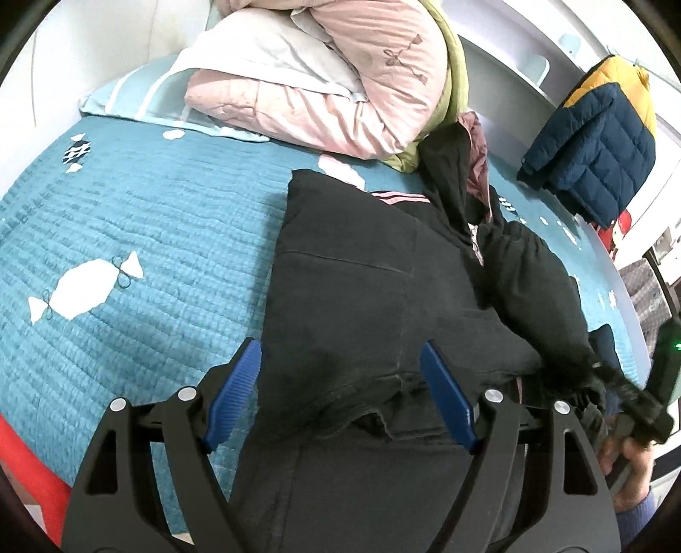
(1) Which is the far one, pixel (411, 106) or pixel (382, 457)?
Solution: pixel (411, 106)
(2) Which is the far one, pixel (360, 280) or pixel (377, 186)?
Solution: pixel (377, 186)
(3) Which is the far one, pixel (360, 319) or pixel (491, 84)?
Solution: pixel (491, 84)
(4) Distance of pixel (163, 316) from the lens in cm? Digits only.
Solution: 19.0
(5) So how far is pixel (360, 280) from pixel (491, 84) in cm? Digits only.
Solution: 111.9
